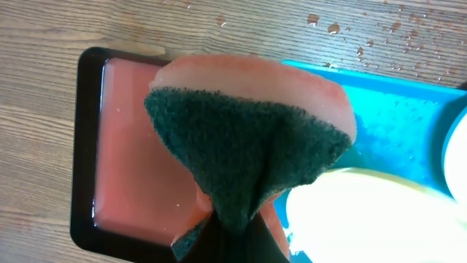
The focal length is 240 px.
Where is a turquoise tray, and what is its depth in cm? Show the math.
Position in the image: (407, 110)
Edge pixels: (359, 166), (376, 75)
Size in pixels = √((376 - 359)² + (166 - 75)²) = 93 px
Real size ≈ 11.2 cm
Depth = focal length · real size / size in pixels = 240 · 11.2 / 93 = 28.9 cm
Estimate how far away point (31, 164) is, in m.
0.356
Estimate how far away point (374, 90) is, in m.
0.279
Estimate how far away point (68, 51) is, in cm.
31.9
